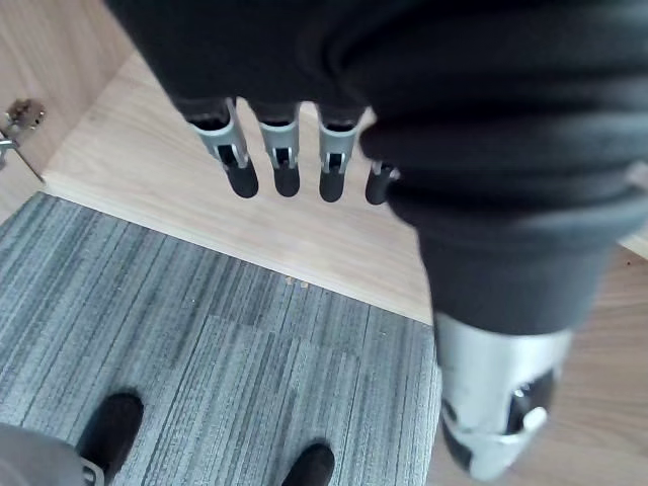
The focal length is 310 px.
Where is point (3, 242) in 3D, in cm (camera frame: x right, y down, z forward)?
(-50.7, -1.3, 46.7)

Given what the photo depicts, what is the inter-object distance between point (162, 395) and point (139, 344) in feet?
0.295

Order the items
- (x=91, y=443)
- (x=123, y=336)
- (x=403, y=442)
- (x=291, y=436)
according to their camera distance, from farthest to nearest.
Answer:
(x=403, y=442) → (x=291, y=436) → (x=123, y=336) → (x=91, y=443)

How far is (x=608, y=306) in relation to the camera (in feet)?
1.468

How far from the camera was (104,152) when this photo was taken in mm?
500

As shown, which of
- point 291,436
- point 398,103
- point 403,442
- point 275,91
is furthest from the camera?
point 403,442

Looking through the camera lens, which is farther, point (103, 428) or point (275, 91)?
point (103, 428)

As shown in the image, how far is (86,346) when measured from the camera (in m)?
0.471

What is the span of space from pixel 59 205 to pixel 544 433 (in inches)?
34.79

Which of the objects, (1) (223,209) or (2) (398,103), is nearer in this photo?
(2) (398,103)

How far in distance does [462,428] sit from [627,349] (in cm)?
53.0

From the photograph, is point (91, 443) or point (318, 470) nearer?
point (91, 443)

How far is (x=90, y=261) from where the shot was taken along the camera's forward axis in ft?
1.652

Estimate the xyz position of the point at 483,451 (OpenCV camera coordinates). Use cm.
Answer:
(3.2, 4.2, 6.4)

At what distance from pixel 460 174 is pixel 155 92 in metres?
0.673

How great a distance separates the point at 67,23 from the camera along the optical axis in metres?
0.379

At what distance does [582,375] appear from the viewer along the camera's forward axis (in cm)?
46.0

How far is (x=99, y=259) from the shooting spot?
20.06 inches

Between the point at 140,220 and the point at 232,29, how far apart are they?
58.4 centimetres

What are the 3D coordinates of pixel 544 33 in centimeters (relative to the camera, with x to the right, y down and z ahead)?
(2.4, -2.5, 3.4)

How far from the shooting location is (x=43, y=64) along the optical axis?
14.56 inches

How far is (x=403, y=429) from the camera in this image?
63.3 centimetres

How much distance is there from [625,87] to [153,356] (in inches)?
23.64
